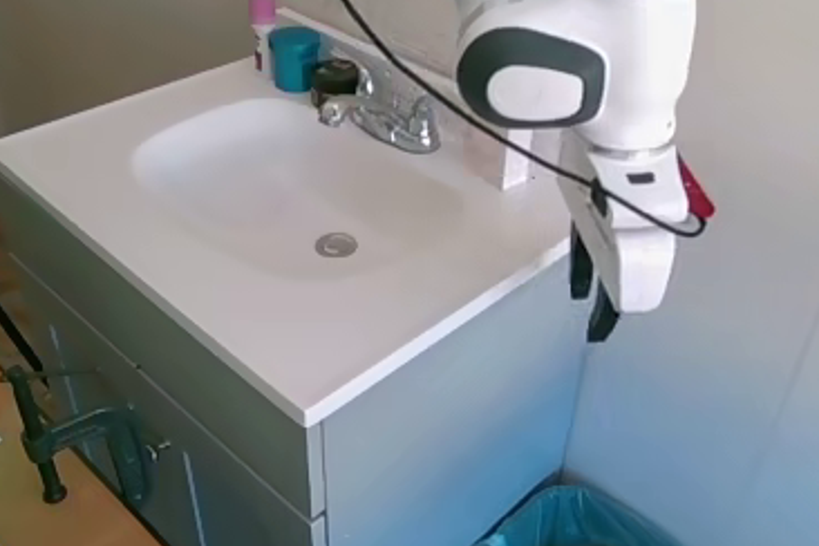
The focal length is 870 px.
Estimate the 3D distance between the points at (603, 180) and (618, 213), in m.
0.032
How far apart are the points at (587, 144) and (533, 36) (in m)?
0.108
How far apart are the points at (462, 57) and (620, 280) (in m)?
0.211
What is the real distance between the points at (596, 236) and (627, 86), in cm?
14.6
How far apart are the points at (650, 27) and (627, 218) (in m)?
0.139
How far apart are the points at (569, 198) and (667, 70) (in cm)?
19.9
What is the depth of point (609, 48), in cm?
62.6
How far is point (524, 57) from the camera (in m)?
0.617
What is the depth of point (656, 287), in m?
0.689
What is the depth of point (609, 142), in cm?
67.3
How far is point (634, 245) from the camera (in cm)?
66.9
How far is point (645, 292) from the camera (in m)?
0.689
